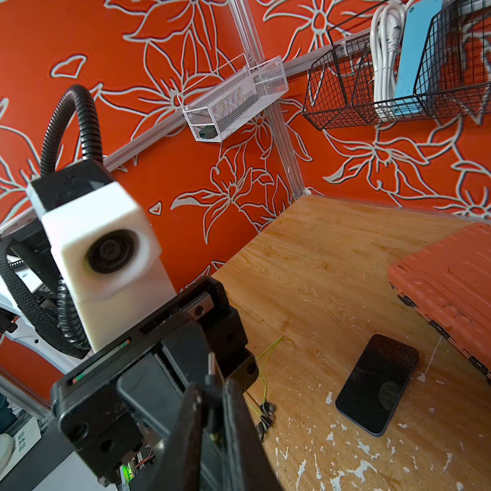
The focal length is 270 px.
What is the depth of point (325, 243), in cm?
73.7
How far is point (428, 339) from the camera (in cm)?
45.0
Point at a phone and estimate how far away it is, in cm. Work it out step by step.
Position in the image: (376, 384)
Edge pixels: (356, 423), (396, 341)
Size in the image = √((396 − 356)² + (423 − 341)²) = 91 px
Physical size ≈ 14.5 cm
Depth = focal length × physical size ÷ size in the image = 270 × 14.5 ÷ 91 = 43.0 cm
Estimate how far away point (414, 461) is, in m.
0.352
